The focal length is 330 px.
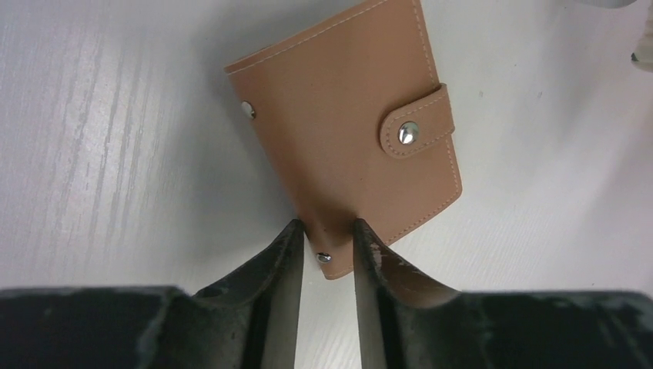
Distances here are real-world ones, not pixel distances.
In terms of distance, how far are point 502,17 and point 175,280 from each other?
7.53 inches

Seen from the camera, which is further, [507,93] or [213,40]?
[507,93]

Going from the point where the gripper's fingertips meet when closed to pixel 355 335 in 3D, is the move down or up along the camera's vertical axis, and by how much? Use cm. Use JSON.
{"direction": "down", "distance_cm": 6.5}

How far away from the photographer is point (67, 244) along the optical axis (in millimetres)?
118

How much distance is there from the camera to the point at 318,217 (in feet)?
0.44

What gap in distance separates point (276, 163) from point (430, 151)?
6.7 centimetres

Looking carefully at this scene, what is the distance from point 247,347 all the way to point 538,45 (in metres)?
0.20

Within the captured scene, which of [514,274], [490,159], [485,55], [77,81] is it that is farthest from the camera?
[514,274]

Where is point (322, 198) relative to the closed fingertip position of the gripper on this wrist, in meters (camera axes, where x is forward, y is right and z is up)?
(-0.018, -0.002, 0.013)

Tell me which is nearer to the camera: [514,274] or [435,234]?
[435,234]

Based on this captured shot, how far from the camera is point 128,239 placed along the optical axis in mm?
125

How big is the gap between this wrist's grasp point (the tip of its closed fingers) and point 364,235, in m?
0.03

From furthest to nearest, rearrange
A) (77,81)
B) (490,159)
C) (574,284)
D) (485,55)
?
(574,284)
(490,159)
(485,55)
(77,81)

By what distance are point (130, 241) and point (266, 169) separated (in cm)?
5.8

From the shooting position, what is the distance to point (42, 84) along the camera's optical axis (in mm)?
102

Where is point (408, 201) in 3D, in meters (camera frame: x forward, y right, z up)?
(0.151, 0.035, -0.007)

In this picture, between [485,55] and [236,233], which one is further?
[485,55]

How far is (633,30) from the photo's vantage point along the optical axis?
19.7cm

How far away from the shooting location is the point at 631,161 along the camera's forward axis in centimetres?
23.7

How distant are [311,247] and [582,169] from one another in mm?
193

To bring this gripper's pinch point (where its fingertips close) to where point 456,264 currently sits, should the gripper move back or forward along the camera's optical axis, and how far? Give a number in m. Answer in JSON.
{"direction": "forward", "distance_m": 0.049}

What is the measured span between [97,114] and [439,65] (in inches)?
5.47

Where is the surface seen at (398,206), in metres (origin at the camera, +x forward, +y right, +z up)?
(0.149, 0.030, -0.009)

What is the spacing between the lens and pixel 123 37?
0.11 meters

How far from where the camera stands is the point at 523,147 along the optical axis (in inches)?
7.53

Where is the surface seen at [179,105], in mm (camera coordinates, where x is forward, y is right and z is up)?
(118, -54, 29)

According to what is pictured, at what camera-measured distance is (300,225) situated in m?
0.13
